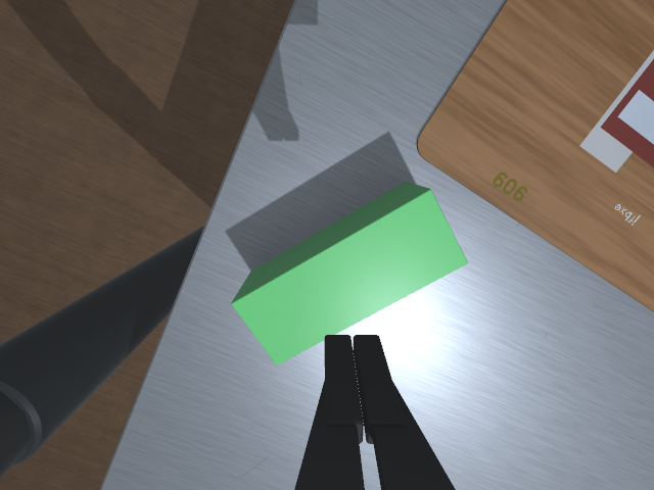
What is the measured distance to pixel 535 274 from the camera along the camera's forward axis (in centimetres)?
25.2

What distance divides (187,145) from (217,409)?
0.938 m

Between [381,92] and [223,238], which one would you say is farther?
[223,238]

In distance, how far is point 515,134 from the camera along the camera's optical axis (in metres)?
0.222

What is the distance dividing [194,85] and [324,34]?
36.85 inches

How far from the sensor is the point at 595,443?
0.296 meters

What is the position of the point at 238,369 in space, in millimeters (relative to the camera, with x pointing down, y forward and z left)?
(103, 271, 73)

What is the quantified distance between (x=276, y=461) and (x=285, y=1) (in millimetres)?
1092

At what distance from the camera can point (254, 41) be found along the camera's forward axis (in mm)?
954

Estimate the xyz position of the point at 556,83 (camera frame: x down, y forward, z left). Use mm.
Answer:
(-106, 214, -150)

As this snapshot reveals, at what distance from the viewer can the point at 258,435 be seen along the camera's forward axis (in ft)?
0.947

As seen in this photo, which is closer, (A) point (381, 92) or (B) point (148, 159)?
(A) point (381, 92)

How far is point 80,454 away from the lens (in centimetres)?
133.8

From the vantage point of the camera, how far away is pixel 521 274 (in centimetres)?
25.2

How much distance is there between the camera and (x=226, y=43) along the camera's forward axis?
37.57 inches

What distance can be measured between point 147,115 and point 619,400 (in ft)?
3.943
